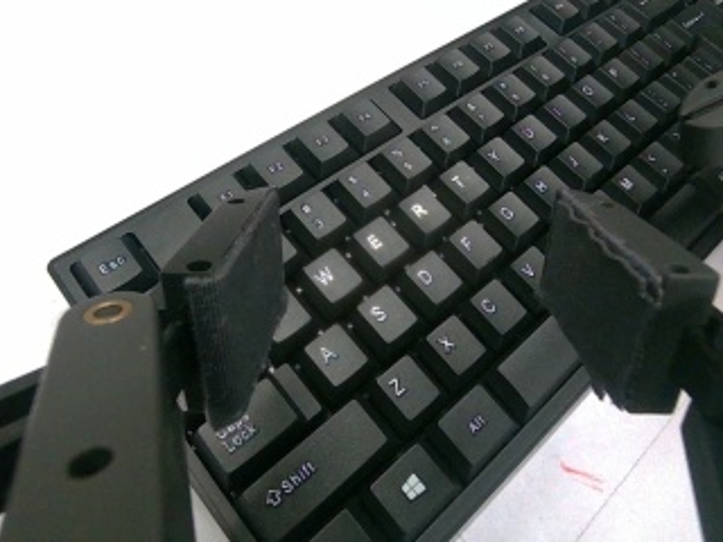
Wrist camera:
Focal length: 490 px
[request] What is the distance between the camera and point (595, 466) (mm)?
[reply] Point (595, 466) sits about 145 mm away.
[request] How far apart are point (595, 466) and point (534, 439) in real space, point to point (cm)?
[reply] Straight line: 2.8 cm.
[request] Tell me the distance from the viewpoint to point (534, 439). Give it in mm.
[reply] Somewhere near 135 mm.
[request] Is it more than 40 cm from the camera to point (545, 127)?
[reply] no
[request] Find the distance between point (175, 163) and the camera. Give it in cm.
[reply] Looks like 18.1 cm.
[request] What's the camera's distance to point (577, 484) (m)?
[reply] About 0.142 m from the camera.
